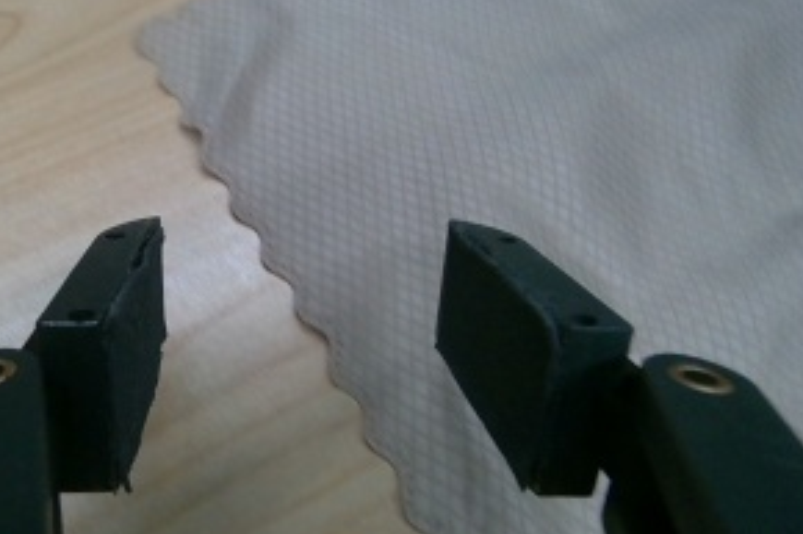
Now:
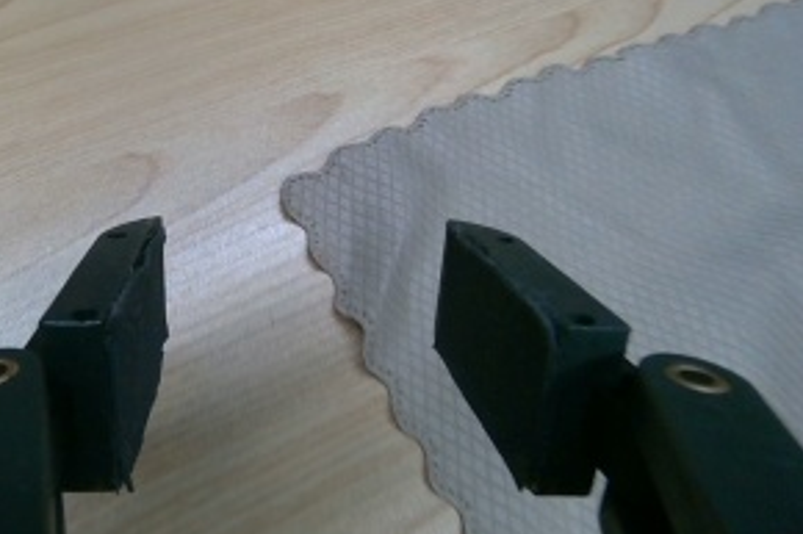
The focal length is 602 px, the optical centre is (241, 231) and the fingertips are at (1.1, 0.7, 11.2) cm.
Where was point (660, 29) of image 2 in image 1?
out of view
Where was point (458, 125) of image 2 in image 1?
out of view
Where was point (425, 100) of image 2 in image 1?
out of view
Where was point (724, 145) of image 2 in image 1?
out of view
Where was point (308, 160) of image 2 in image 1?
[164, 9]
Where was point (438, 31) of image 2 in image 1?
out of view
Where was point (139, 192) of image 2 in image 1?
[3, 40]
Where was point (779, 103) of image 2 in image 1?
out of view
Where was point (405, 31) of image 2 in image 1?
out of view
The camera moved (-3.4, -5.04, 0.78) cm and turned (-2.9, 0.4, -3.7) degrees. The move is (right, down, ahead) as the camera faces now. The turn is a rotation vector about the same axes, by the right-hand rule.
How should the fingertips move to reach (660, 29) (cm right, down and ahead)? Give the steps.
Same point in image 1: out of view, so can't triangulate
Depth by eye ~ 17.8 cm
Right of the camera ~ 12.6 cm
Down from the camera ~ -6.1 cm
From the fingertips = (right, down, depth) - fingertips = (12.6, -6.1, 17.8) - (1.1, 0.7, 11.2) = (11.5, -6.8, 6.6) cm
Between the fingers? no
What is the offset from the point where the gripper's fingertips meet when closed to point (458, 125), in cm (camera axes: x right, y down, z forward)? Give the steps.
Same point in image 1: out of view, so can't triangulate
Depth by eye ~ 15.6 cm
Right of the camera = (x - centre x) * depth / focal length = (458 - 241) * 15.6 / 602 = 5.6 cm
Down from the camera = (y - centre y) * depth / focal length = (125 - 231) * 15.6 / 602 = -2.7 cm
From the fingertips = (right, down, depth) - fingertips = (5.6, -2.7, 15.6) - (1.1, 0.7, 11.2) = (4.5, -3.4, 4.4) cm
Between the fingers? no
